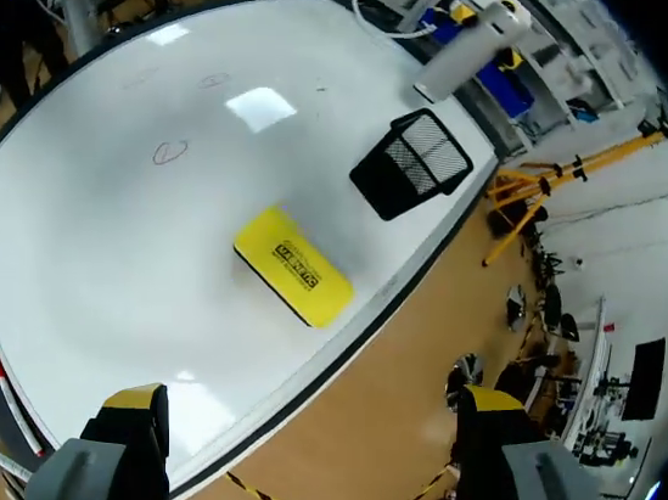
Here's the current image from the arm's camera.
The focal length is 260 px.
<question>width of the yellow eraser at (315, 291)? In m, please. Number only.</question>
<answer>0.050</answer>
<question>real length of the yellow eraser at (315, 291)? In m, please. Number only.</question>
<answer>0.109</answer>
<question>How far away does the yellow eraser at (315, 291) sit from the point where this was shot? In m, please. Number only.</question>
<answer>0.218</answer>
